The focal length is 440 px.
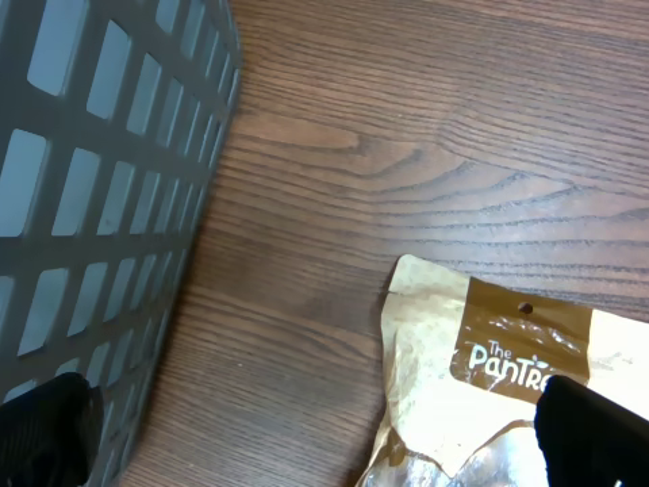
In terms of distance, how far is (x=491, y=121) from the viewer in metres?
0.271

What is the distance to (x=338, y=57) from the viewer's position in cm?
28.0

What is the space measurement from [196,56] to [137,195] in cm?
6.9

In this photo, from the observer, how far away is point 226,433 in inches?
11.40

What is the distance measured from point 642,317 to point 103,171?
0.294 metres

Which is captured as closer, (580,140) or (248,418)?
(580,140)

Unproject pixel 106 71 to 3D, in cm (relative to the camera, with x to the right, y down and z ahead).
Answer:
(-6.5, -5.2, 12.8)

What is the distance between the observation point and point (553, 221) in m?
0.268

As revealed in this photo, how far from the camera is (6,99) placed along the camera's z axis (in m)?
0.094

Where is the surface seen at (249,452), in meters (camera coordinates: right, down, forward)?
(-0.050, 0.139, 0.288)

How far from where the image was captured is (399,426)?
245 millimetres

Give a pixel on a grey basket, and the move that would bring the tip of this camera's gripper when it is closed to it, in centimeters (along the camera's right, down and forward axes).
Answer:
(20, 177), offset (-7.1, -5.1, 1.1)

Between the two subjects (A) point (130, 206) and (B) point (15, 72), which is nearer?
(B) point (15, 72)

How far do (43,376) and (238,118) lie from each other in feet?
0.644

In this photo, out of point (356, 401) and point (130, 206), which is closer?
point (130, 206)

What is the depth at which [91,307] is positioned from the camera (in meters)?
0.166

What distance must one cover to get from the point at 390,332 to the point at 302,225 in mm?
86

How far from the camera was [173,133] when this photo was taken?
19.4 centimetres
